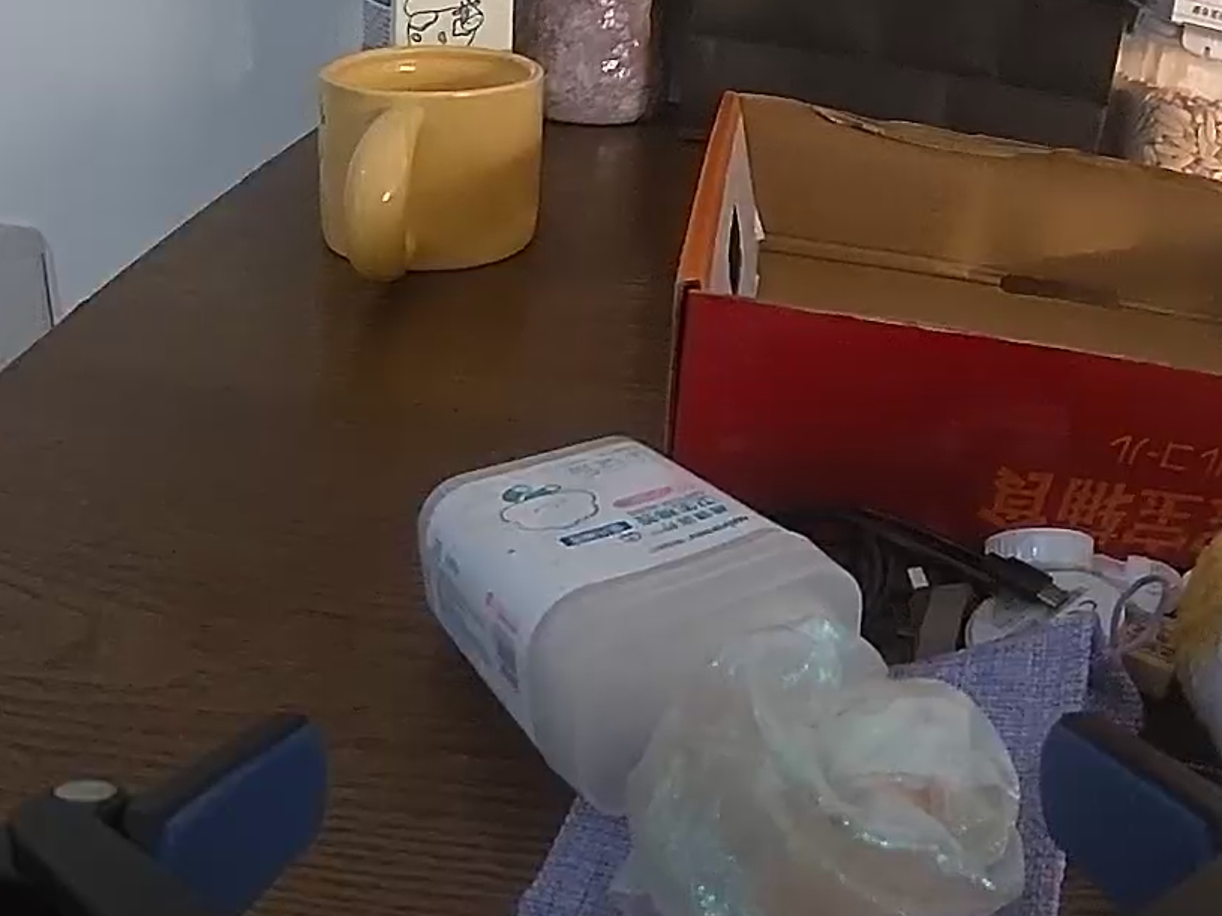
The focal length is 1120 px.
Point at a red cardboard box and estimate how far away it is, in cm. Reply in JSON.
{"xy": [963, 336], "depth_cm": 27.0}
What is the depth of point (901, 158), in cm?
47.4
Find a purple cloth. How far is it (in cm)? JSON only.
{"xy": [1047, 675], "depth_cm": 21.9}
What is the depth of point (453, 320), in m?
0.42
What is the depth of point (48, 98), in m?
0.79
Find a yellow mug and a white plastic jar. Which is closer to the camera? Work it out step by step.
Yellow mug: pixel (431, 140), depth ≈ 41.6 cm
White plastic jar: pixel (588, 573), depth ≈ 21.3 cm
Depths: 21.3 < 41.6
Closer to the camera: white plastic jar
